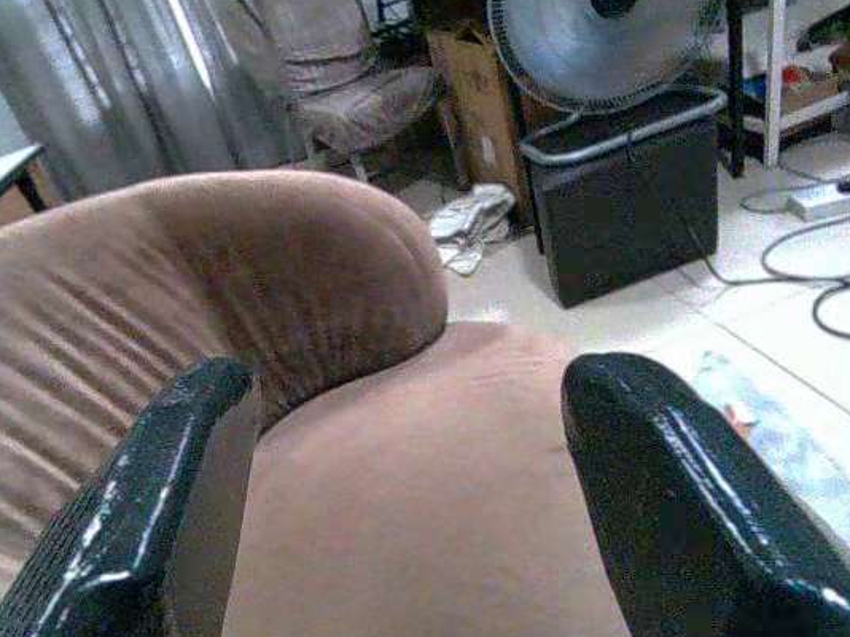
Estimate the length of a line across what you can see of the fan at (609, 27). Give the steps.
Real size ≈ 44.6 cm
Edges: (491, 27), (713, 27)
Size in pixels = 713 - 491 = 222 px
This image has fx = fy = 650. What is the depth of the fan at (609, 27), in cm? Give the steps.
Depth = focal length × real size / size in pixels = 650 × 44.6 / 222 = 130.6 cm
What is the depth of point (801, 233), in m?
1.44
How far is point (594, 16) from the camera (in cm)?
126.4
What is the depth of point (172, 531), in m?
0.06
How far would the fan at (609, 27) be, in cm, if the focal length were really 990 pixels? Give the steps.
Depth = focal length × real size / size in pixels = 990 × 44.6 / 222 = 198.9 cm
